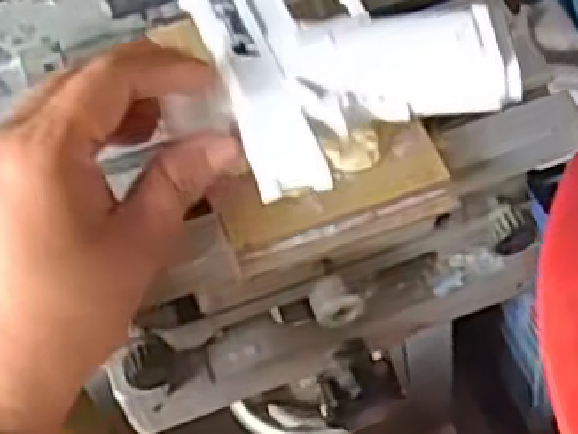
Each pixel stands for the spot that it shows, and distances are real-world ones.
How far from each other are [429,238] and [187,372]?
11.9cm

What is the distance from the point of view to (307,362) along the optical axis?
451mm

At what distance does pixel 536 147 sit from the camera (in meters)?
0.414

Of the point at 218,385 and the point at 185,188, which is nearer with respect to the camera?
the point at 185,188

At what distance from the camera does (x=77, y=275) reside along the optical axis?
333mm

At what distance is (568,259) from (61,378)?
0.419 meters

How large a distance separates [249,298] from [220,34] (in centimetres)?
11.0

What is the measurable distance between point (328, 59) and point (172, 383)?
0.155 meters

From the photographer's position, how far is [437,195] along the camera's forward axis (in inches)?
15.46

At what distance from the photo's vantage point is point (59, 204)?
330 millimetres

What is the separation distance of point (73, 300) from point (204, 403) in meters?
0.130

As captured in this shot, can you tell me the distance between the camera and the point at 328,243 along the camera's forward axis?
390 millimetres

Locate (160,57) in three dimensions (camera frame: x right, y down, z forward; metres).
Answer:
(-0.044, -0.055, 0.365)

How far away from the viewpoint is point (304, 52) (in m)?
0.382

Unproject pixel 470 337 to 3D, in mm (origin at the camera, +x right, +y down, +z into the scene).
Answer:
(209, 139, 1173)

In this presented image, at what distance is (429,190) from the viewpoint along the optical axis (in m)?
0.392

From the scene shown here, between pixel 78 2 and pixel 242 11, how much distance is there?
8.56 inches

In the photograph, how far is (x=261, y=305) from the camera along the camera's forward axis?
1.443 feet

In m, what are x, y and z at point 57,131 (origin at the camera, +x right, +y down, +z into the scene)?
(-0.073, -0.027, 0.333)
